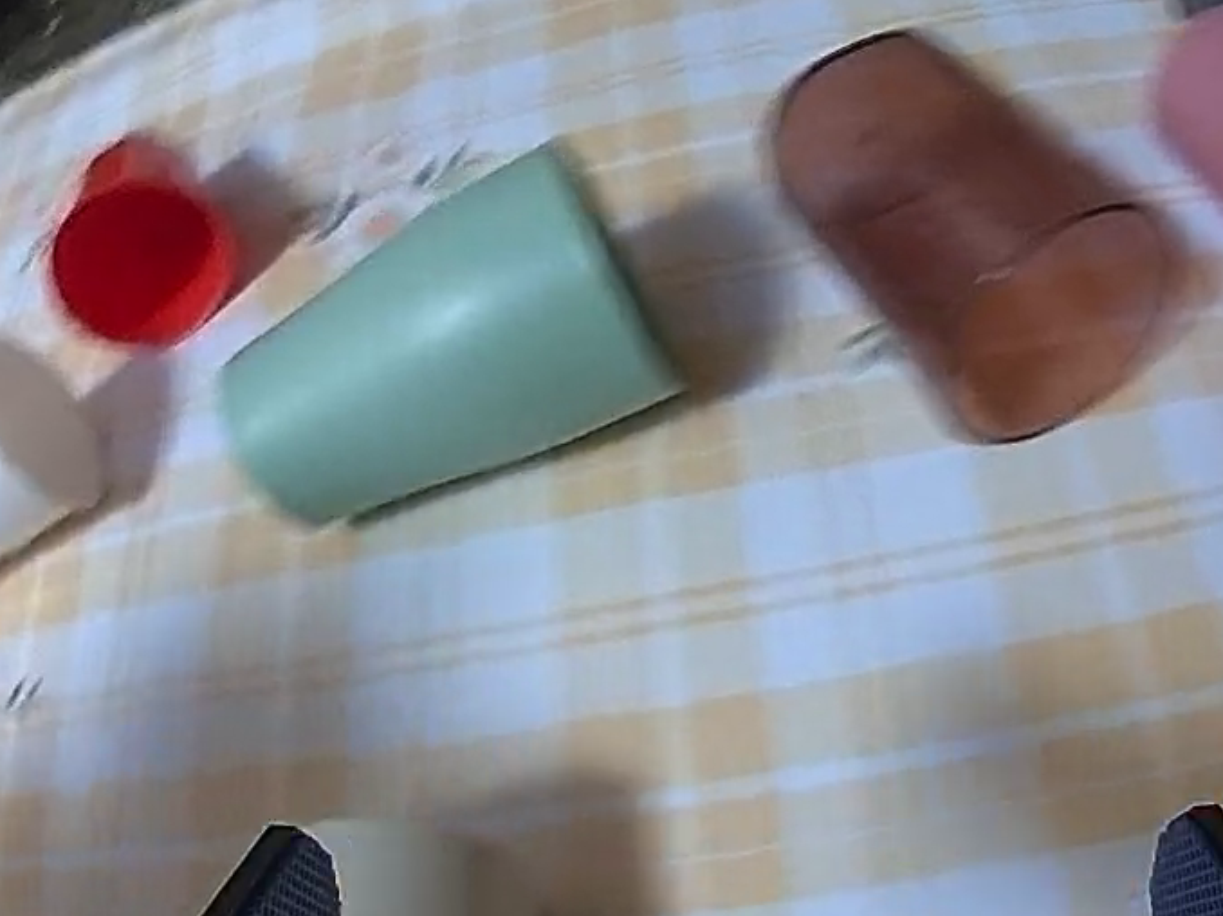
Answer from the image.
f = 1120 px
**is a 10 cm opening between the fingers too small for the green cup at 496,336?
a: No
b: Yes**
a: No

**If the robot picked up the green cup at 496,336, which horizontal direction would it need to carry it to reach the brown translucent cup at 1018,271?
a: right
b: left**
a: right

